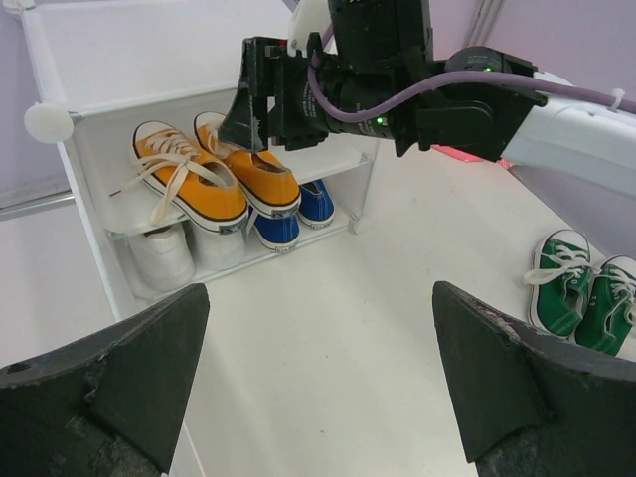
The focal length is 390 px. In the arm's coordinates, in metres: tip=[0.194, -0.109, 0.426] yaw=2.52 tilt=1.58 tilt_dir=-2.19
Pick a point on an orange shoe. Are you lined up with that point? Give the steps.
Orange shoe: at (191, 179)
Where the gripper would land, going straight down: (283, 475)
Offset right in the image ≈ -0.137 m
Offset up in the image ≈ 0.288 m
Image right, in the arm's axes = (cos(yaw), sin(yaw)) = (cos(2.52), sin(2.52)) = (-0.813, 0.582)
Image up, in the arm's axes = (-sin(yaw), cos(yaw)) = (-0.582, -0.813)
Move = offset right × image right + offset up × image up = -0.137 × (-0.813, 0.582) + 0.288 × (-0.582, -0.813) = (-0.056, -0.314) m
New position = tip + move = (0.194, -0.109) + (-0.056, -0.314) = (0.138, -0.423) m
Length of the move = √((-0.056)² + (-0.314)²) = 0.319 m
Lined up (within 0.02 m)? 0.319 ≥ 0.02, so no
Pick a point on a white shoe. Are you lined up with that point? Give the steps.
White shoe: at (162, 255)
Where the gripper would land, going straight down: (283, 475)
Offset right in the image ≈ -0.184 m
Offset up in the image ≈ 0.246 m
Image right, in the arm's axes = (cos(yaw), sin(yaw)) = (cos(2.52), sin(2.52)) = (-0.813, 0.582)
Image up, in the arm's axes = (-sin(yaw), cos(yaw)) = (-0.582, -0.813)
Move = offset right × image right + offset up × image up = -0.184 × (-0.813, 0.582) + 0.246 × (-0.582, -0.813) = (0.006, -0.307) m
New position = tip + move = (0.194, -0.109) + (0.006, -0.307) = (0.200, -0.416) m
Length of the move = √(0.006² + (-0.307)²) = 0.307 m
Lined up (within 0.02 m)? 0.307 ≥ 0.02, so no
